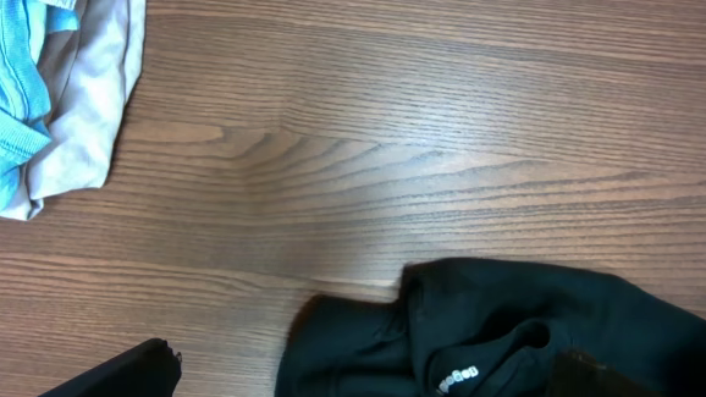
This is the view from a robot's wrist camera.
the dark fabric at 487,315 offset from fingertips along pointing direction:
20 cm
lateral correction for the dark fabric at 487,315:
right
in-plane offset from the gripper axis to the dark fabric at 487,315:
11 cm to the right, then 15 cm down
